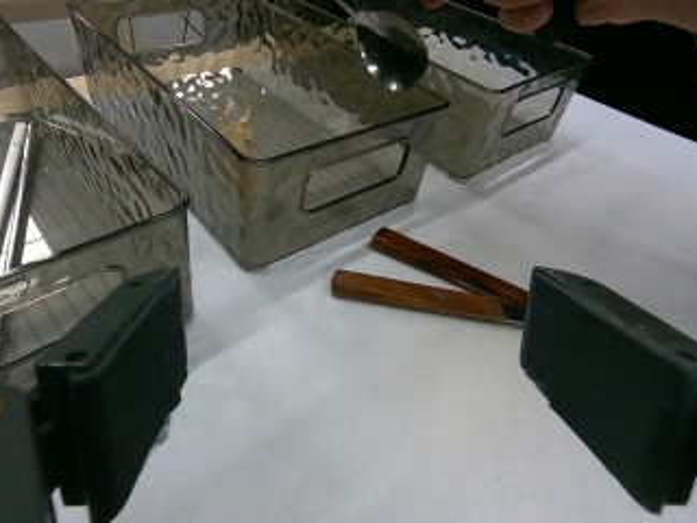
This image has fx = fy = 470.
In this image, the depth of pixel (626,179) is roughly 17.0 in.
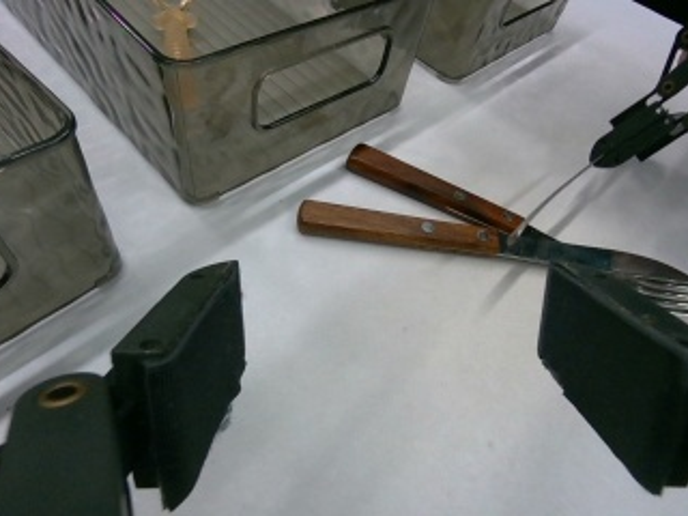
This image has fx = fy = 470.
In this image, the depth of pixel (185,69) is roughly 6.5 in.
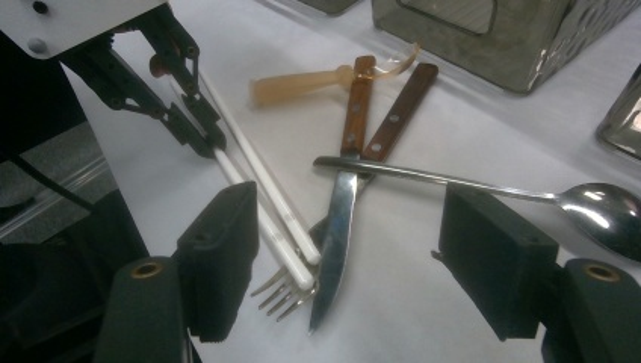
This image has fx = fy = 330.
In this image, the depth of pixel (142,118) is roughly 11.1 in.
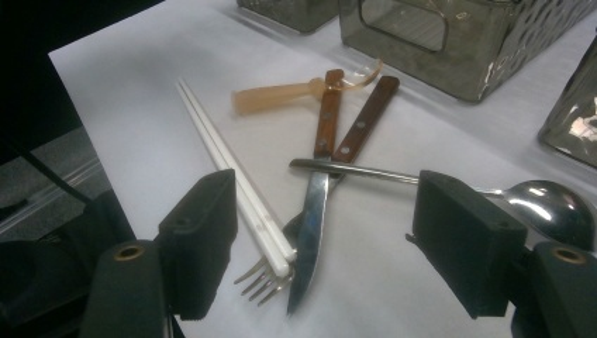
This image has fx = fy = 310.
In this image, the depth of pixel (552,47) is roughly 10.0 in.
